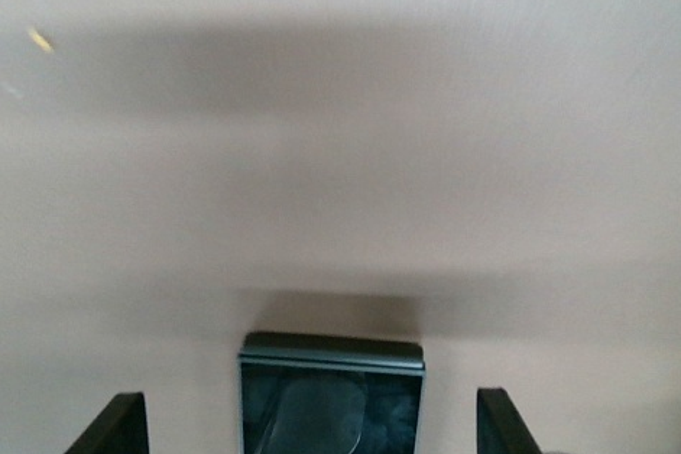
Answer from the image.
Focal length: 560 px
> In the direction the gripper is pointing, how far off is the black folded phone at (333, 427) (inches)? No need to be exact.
2 inches
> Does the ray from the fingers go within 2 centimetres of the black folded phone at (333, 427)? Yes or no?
no
